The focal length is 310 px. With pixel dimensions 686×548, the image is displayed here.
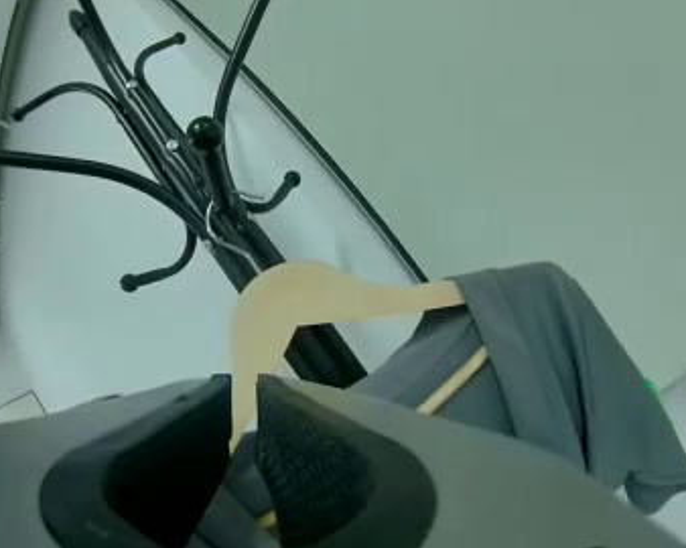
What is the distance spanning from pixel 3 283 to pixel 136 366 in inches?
77.31

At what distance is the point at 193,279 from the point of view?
650mm

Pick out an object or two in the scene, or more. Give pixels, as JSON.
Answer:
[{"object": "wooden hanger", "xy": [303, 295]}]

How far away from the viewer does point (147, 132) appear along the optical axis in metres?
0.237

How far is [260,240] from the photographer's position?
0.262 meters

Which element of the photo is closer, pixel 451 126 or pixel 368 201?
pixel 451 126

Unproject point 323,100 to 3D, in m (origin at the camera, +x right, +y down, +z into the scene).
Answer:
(-0.024, -0.367, 0.598)

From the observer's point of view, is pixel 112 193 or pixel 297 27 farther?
pixel 112 193

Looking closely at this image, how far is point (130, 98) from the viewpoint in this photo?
0.756 ft

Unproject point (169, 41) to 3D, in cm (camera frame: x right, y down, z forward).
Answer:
(-23.4, -34.2, 31.8)

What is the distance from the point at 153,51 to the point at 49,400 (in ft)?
9.697

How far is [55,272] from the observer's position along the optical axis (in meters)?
0.950

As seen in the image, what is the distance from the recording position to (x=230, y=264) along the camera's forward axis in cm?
26.1

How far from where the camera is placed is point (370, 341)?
1.817ft

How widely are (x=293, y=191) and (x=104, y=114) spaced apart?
61.3 cm

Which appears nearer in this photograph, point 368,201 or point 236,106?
point 236,106

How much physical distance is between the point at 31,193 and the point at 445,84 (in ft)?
5.209

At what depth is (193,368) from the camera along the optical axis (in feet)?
2.499
